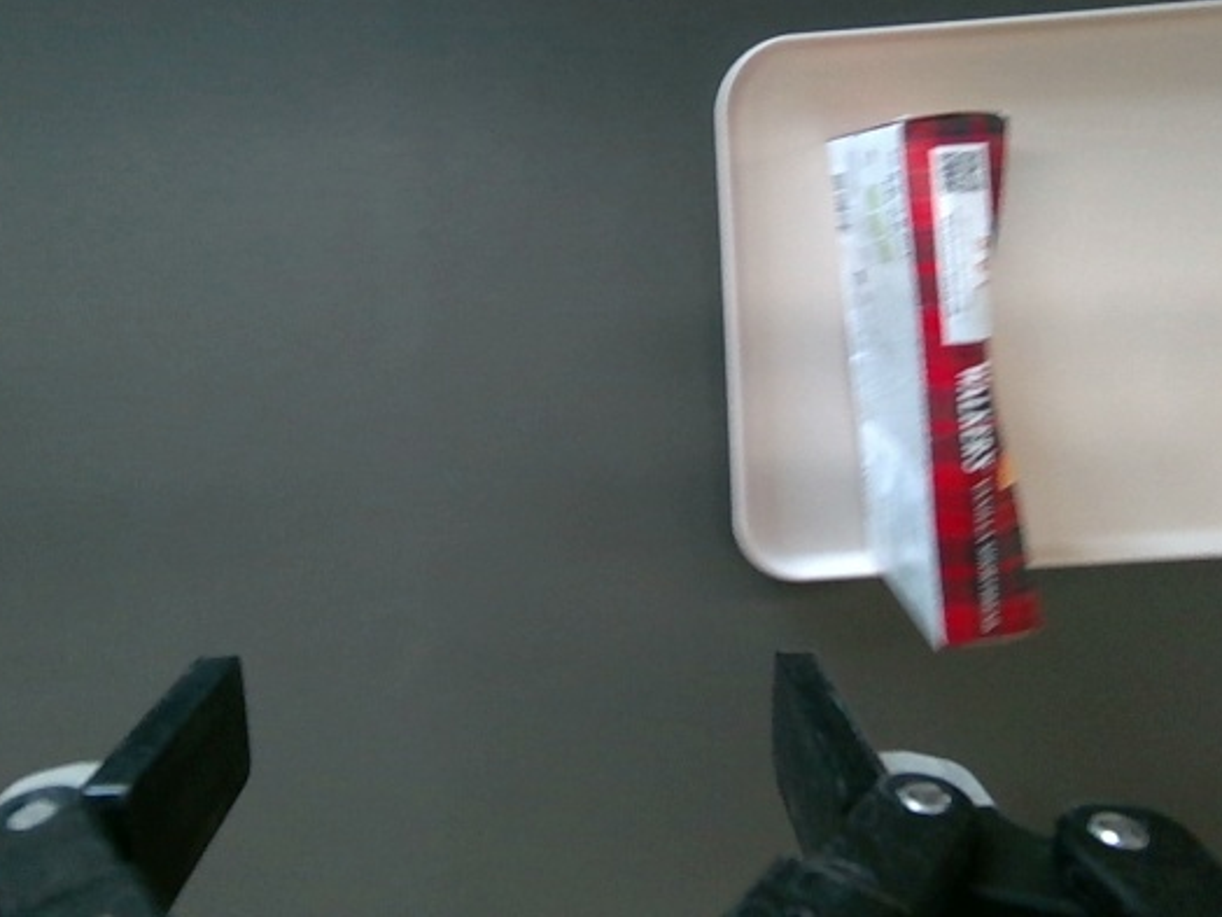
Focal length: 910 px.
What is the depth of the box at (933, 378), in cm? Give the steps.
Physical size ≈ 20.2 cm
Opposite edges: (913, 119), (954, 645)
Size in the image = √((954 − 913)² + (645 − 119)²) = 528 px
Distance from the camera = focal length × physical size / size in the image = 910 × 20.2 / 528 = 34.8 cm
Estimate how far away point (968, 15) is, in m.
0.420
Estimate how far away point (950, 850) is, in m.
0.094
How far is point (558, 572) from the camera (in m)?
0.472
